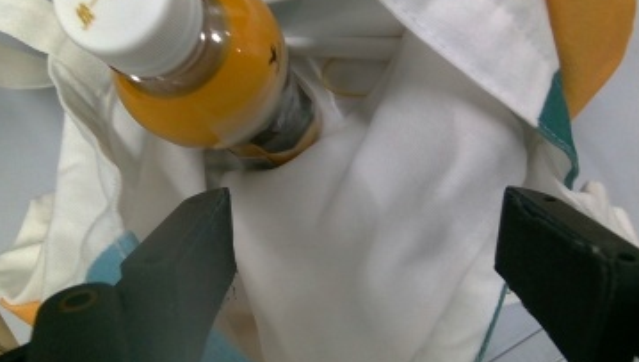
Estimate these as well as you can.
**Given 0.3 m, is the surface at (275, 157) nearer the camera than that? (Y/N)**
Y

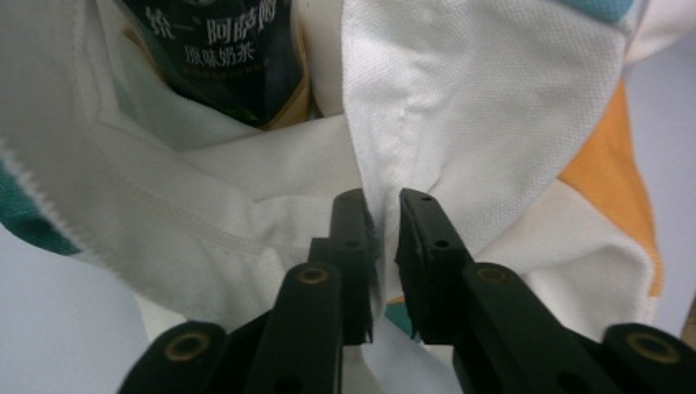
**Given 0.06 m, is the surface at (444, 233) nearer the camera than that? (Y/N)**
N

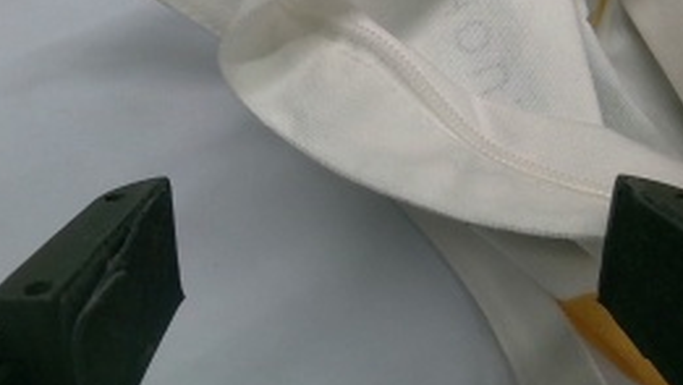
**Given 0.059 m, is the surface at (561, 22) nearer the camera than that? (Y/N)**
N

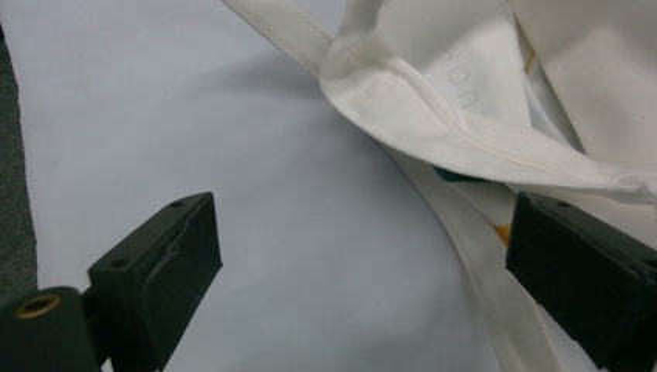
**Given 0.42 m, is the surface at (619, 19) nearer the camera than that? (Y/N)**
Y

